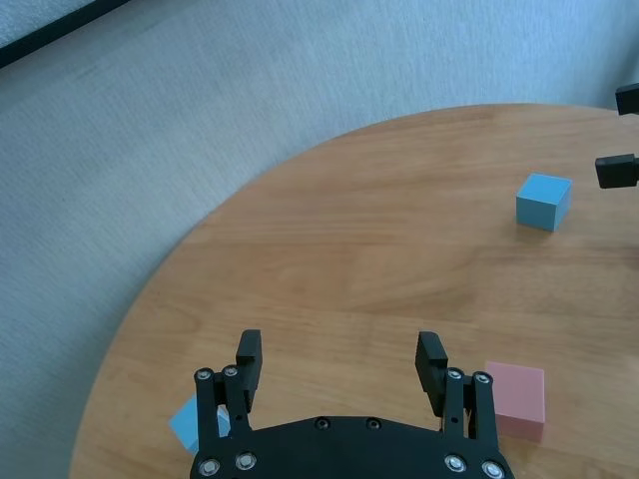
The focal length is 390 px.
The breadth of the light blue cube at pixel (x=544, y=195) is about 0.04m.
From where the picture was taken, the light blue block at pixel (x=183, y=423) is about 0.27m away.
The 3D distance between the light blue cube at pixel (x=544, y=195) and the pink block at pixel (x=517, y=384) comes to 0.16m.
Looking at the pink block at pixel (x=517, y=384) and the light blue cube at pixel (x=544, y=195), the camera sits closer to the pink block.
